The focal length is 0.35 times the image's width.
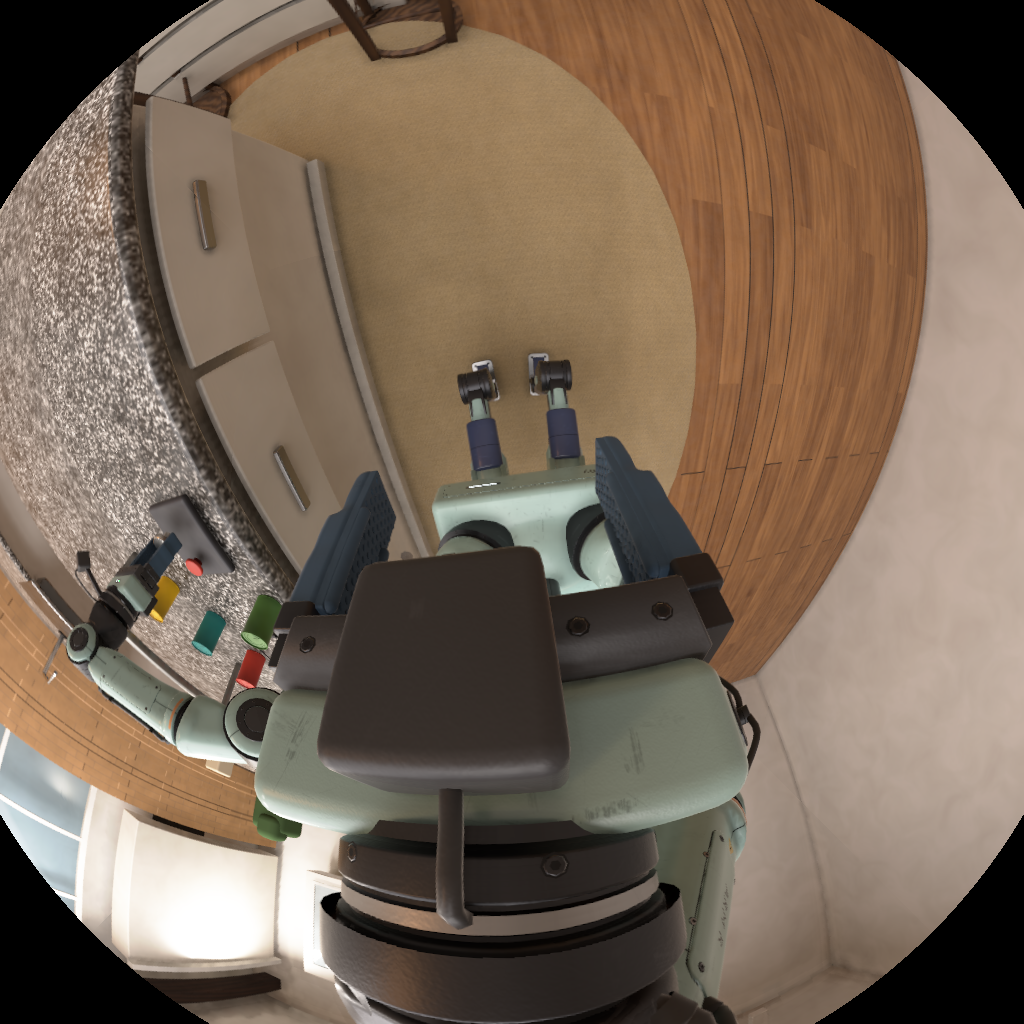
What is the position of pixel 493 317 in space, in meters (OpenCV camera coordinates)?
(-0.063, -0.662, 1.097)

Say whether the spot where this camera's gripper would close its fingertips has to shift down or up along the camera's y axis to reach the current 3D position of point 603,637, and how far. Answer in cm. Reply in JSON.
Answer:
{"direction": "down", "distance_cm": 3.9}

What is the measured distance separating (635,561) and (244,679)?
0.941 meters

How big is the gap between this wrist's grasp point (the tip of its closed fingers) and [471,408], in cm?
72.7

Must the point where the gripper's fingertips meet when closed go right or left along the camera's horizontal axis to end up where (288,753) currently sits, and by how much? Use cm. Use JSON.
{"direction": "left", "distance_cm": 3.3}

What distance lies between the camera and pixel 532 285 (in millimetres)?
1032

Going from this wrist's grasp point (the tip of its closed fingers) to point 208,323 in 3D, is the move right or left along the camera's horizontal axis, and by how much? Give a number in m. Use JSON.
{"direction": "left", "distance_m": 0.490}

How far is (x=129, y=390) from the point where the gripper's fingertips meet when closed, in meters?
0.589

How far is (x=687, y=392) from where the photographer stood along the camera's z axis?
50.64 inches

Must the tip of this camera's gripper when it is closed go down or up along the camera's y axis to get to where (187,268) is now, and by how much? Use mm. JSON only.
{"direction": "up", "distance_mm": 371}

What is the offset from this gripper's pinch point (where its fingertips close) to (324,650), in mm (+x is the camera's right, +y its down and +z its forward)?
(-32, 45, -89)

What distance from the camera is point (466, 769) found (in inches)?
1.23

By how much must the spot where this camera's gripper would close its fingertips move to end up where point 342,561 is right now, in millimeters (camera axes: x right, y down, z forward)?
(-45, 31, -50)

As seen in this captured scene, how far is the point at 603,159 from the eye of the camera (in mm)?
737

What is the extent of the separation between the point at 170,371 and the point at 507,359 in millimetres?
1056

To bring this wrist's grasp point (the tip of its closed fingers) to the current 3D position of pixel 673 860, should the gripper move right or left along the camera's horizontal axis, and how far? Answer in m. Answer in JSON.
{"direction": "right", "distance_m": 0.075}

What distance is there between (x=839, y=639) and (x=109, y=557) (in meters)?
4.304

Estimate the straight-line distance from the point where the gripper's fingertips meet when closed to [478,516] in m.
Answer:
0.492

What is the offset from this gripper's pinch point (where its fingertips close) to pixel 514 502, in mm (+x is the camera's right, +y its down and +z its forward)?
(15, -2, 478)

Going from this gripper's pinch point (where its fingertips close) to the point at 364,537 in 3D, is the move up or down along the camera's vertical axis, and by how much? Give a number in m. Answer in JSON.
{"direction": "down", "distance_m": 0.024}
